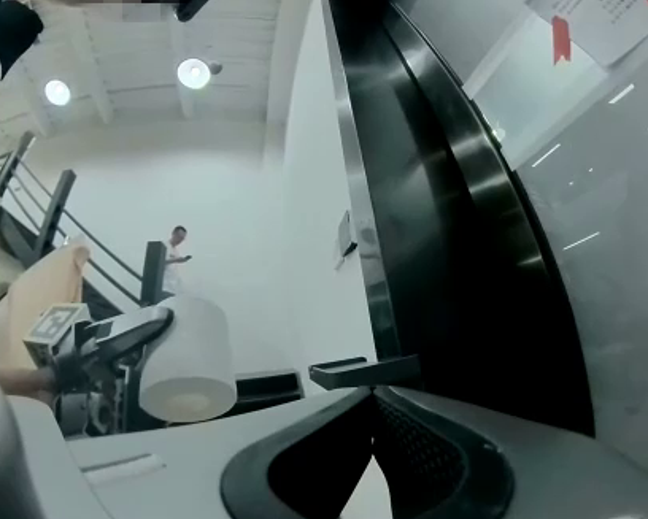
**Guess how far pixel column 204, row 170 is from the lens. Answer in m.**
About 4.175 m.

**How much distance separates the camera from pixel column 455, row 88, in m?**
About 0.407 m.

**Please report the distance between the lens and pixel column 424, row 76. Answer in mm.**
About 505 mm.

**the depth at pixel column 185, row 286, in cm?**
About 340.3 cm.

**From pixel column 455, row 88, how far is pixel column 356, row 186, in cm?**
About 33.1 cm.

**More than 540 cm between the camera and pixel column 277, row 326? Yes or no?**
No.

